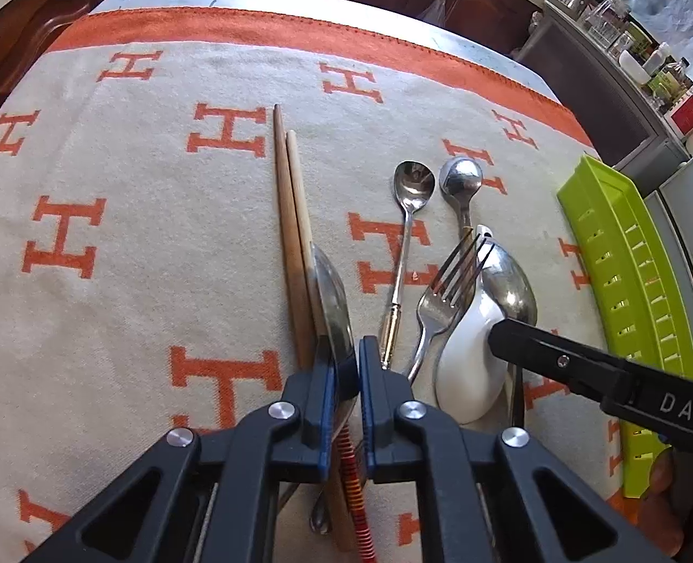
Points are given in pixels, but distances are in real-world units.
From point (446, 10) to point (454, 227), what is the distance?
0.986 metres

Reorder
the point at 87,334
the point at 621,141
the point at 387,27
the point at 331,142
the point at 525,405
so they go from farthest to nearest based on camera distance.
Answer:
the point at 621,141
the point at 387,27
the point at 331,142
the point at 525,405
the point at 87,334

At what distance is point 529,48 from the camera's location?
0.772m

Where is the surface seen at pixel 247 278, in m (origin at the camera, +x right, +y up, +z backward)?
(-0.043, 0.001, -0.142)

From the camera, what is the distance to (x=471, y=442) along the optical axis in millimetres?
72

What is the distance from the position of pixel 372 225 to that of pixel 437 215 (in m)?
0.045

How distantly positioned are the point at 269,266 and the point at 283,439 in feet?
0.284

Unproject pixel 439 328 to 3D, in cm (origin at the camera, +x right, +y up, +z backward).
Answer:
(4.6, -2.3, -15.9)

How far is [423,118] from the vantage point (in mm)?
229

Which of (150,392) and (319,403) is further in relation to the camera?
(150,392)

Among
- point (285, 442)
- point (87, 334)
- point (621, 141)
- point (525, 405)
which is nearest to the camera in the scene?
point (285, 442)

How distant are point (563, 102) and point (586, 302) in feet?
2.745

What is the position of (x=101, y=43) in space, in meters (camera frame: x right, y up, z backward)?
(-0.213, 0.197, -0.170)

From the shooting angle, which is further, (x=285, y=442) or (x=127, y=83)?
(x=127, y=83)

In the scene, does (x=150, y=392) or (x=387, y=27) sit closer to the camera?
(x=150, y=392)

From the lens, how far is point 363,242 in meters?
0.167

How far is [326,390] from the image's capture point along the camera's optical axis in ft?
0.303

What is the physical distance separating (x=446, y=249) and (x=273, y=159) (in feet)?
0.357

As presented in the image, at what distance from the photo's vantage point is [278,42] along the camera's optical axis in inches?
8.73

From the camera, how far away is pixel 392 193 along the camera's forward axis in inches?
7.35

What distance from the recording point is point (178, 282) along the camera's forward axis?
5.18 inches

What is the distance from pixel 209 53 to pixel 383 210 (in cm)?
18.3

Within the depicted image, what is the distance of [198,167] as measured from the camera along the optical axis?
0.156 meters
